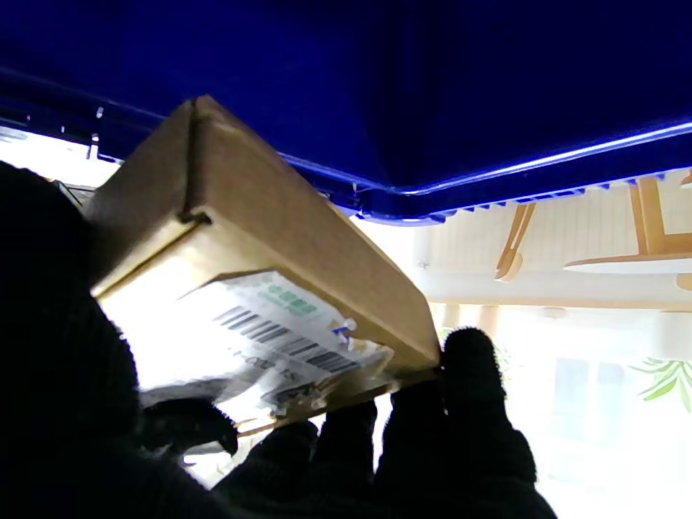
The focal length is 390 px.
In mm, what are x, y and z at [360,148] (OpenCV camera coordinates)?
(7, -62, 228)

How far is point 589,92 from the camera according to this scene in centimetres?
17.0

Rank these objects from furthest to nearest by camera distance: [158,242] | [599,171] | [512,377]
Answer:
[512,377] → [599,171] → [158,242]

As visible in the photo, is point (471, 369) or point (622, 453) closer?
point (471, 369)

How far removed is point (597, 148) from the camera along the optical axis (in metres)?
0.167

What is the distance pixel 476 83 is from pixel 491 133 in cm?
3.1

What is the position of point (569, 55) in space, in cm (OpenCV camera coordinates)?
(9.5, -8.7, 17.8)

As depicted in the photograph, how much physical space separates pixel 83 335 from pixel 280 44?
18.5 centimetres

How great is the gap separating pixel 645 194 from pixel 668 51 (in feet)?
1.471

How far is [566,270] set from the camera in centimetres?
54.3

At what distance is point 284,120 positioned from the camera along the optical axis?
0.200 m

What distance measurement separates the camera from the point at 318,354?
10.7 cm

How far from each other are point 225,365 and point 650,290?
53.6cm

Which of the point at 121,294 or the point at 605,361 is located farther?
the point at 605,361

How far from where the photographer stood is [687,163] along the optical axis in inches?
5.73

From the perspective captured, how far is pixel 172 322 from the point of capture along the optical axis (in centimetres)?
8.4

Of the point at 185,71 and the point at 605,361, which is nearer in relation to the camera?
the point at 185,71

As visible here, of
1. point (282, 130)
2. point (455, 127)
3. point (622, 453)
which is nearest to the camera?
point (282, 130)

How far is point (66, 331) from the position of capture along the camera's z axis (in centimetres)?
5.7

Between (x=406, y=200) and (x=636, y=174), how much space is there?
0.116m

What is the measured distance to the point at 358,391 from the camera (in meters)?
0.130

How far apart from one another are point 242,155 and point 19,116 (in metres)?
0.127

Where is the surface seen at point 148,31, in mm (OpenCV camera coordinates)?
(-82, -95, 162)
